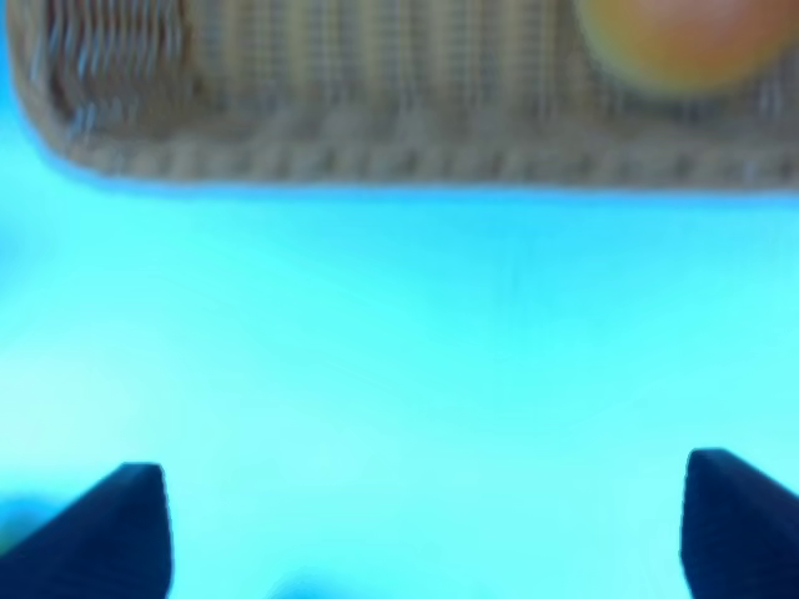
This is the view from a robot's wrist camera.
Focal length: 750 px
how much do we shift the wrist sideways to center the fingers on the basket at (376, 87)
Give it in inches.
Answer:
Approximately 0.5 inches left.
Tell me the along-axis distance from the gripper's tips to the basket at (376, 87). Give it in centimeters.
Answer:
18.2 centimeters or so.
